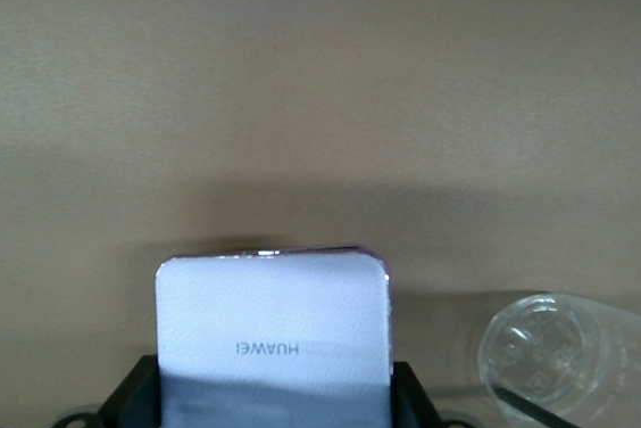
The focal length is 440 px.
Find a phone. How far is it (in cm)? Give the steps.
Location: (275, 357)
Edge pixels: (160, 373), (391, 365)
Size in pixels = √((391 - 160)² + (373 - 365)²) = 231 px
True size ≈ 7.2 cm
Distance from the camera = focal length × true size / size in pixels = 440 × 7.2 / 231 = 13.7 cm
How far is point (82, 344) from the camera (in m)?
0.175
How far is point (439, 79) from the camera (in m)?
0.183
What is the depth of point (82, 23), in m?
0.160
